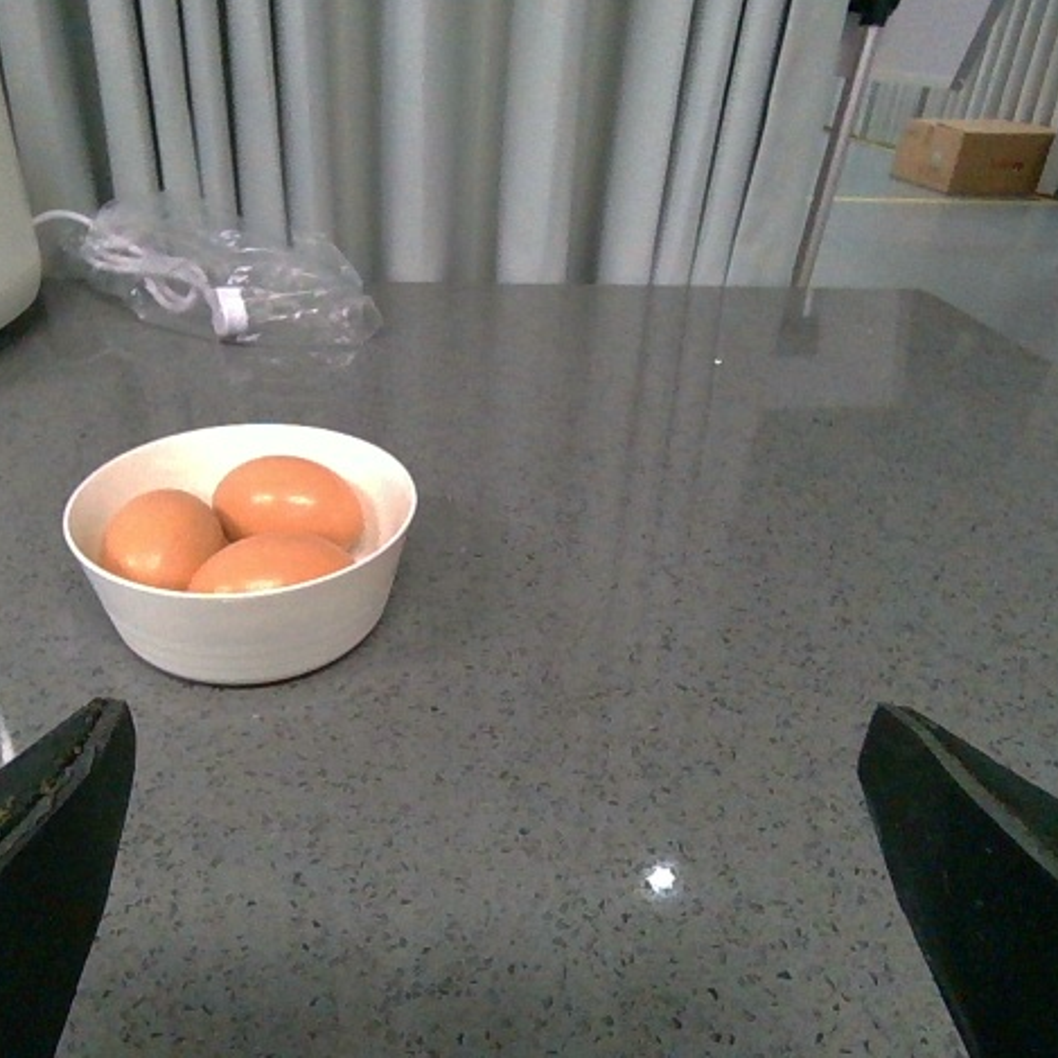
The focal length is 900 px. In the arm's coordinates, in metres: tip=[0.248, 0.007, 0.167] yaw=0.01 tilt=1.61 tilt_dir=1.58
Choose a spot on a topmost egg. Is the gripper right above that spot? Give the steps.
Topmost egg: at (289, 497)
Spot straight below the gripper: below the image
Gap right in the image ≈ -0.054 m
Gap up in the image ≈ 0.220 m
Image right, in the arm's axes = (cos(yaw), sin(yaw)) = (cos(0.01), sin(0.01)) = (1.000, 0.010)
Image up, in the arm's axes = (-sin(yaw), cos(yaw)) = (-0.010, 1.000)
Move = gap right * image right + gap up * image up = -0.054 * (1.000, 0.010) + 0.220 * (-0.010, 1.000) = (-0.056, 0.219) m
Target = tip + move = (0.248, 0.007) + (-0.056, 0.219) = (0.192, 0.226) m
Length of the move = sqrt((-0.056)^2 + 0.219^2) = 0.226 m
Lined up (within 0.02 m)? 0.226 >= 0.02, so no
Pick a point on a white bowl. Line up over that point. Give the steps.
White bowl: at (242, 626)
Spot straight below the gripper: below the image
Gap right in the image ≈ -0.060 m
Gap up in the image ≈ 0.146 m
Image right, in the arm's axes = (cos(yaw), sin(yaw)) = (cos(0.01), sin(0.01)) = (1.000, 0.010)
Image up, in the arm's axes = (-sin(yaw), cos(yaw)) = (-0.010, 1.000)
Move = gap right * image right + gap up * image up = -0.060 * (1.000, 0.010) + 0.146 * (-0.010, 1.000) = (-0.061, 0.145) m
Target = tip + move = (0.248, 0.007) + (-0.061, 0.145) = (0.187, 0.152) m
Length of the move = sqrt((-0.061)^2 + 0.145^2) = 0.157 m
Already lined up (within 0.02 m)? 0.157 >= 0.02, so no
